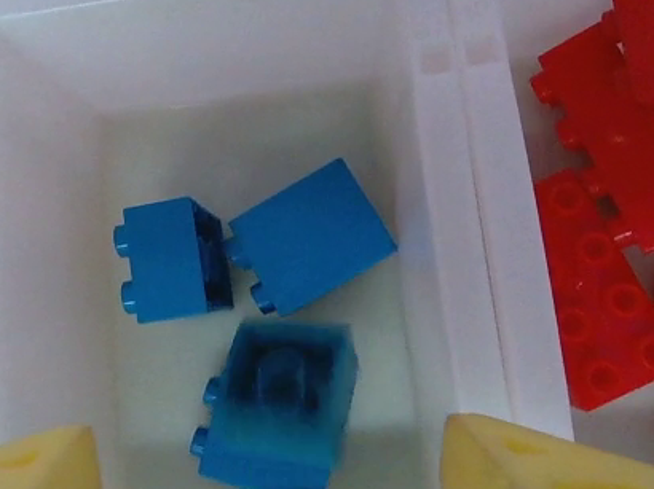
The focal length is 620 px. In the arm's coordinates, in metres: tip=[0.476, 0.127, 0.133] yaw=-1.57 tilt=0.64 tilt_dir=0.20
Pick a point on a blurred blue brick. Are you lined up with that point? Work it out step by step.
Blurred blue brick: pixel (276, 413)
Where the gripper would land if lowered vertically: (315, 388)
Error right in the picture ≈ -0.012 m
Error up in the picture ≈ -0.007 m
Picture right, in the arm's axes = (cos(yaw), sin(yaw)) = (cos(-1.57), sin(-1.57)) = (0.001, -1.000)
Picture up, in the arm's axes = (-sin(yaw), cos(yaw)) = (1.000, 0.001)
Move = error right · picture right + error up · picture up = -0.012 · (0.001, -1.000) + (-0.007) · (1.000, 0.001) = (-0.007, 0.012) m
Target = tip + move = (0.476, 0.127) + (-0.007, 0.012) = (0.469, 0.139) m
Distance to move = √((-0.007)² + 0.012²) = 0.014 m
Lined up (within 0.02 m)? 0.014 < 0.02, so yes
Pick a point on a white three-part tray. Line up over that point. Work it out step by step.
White three-part tray: pixel (444, 142)
Where the gripper would land if lowered vertically: (315, 388)
Error right in the picture ≈ 0.035 m
Error up in the picture ≈ 0.057 m
Picture right, in the arm's axes = (cos(yaw), sin(yaw)) = (cos(-1.57), sin(-1.57)) = (0.001, -1.000)
Picture up, in the arm's axes = (-sin(yaw), cos(yaw)) = (1.000, 0.001)
Move = error right · picture right + error up · picture up = 0.035 · (0.001, -1.000) + 0.057 · (1.000, 0.001) = (0.057, -0.035) m
Target = tip + move = (0.476, 0.127) + (0.057, -0.035) = (0.533, 0.092) m
Distance to move = √(0.057² + (-0.035)²) = 0.067 m
Lined up already (within 0.02 m)? 0.067 ≥ 0.02, so no
